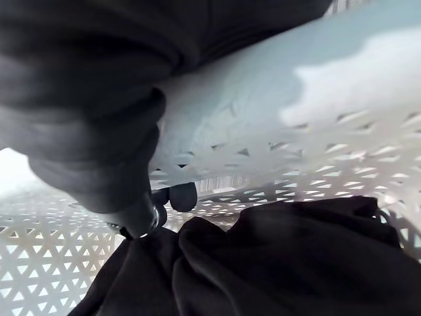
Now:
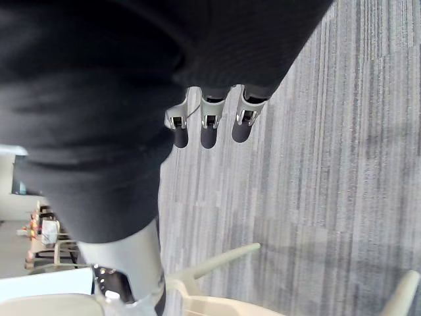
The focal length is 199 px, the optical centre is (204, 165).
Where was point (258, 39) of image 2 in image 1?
on the gripper
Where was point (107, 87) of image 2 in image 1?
on the gripper
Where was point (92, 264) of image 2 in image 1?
on the gripper
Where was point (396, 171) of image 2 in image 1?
out of view
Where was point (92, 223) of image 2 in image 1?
on the gripper
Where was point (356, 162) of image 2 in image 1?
out of view
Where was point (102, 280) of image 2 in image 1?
on the gripper
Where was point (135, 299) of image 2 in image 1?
on the gripper
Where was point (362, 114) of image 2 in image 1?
out of view
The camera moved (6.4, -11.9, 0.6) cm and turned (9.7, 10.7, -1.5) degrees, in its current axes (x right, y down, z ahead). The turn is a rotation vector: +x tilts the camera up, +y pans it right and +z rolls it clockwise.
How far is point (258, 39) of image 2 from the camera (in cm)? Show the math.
Match in image 1: it moves with the camera, so can't triangulate
Depth ≈ 5.0 cm
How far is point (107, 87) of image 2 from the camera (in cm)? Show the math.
Match in image 1: it moves with the camera, so can't triangulate
Depth ≈ 4.2 cm
